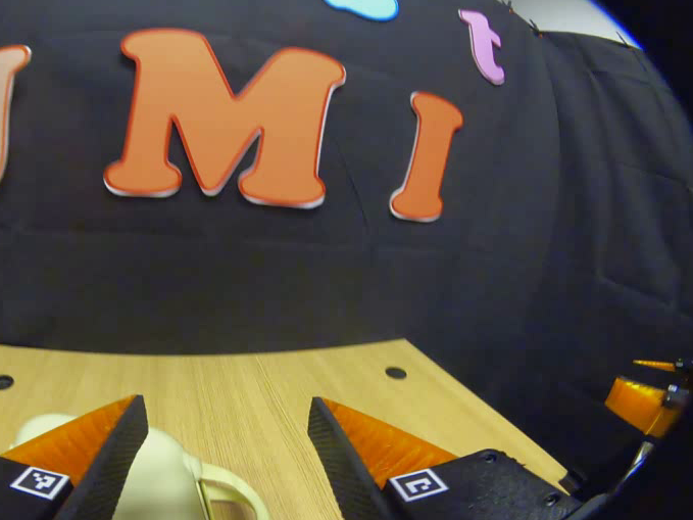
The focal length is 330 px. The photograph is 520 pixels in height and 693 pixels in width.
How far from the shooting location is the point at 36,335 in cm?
41.1

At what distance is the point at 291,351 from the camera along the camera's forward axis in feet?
2.31

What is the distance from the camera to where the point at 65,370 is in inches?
15.51

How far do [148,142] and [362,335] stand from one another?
0.66 meters

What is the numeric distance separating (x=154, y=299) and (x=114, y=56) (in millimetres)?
484

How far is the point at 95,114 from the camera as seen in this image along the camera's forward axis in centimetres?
33.4

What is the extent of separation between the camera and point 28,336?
1.319 feet

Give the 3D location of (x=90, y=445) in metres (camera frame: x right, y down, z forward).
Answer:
(-0.079, 0.075, 0.068)

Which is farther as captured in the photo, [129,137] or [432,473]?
[129,137]

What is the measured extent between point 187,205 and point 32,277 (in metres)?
0.34

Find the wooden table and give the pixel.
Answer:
(232, 372)

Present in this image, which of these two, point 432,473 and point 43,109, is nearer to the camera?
point 432,473

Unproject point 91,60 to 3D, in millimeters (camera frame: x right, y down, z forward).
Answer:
(-340, -359, 291)

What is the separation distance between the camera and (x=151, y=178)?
0.41 metres

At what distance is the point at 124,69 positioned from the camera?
32.4cm

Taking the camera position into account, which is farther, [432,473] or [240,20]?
[240,20]

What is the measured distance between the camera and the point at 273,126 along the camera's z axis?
0.47 meters

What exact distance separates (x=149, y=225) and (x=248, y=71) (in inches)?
12.93
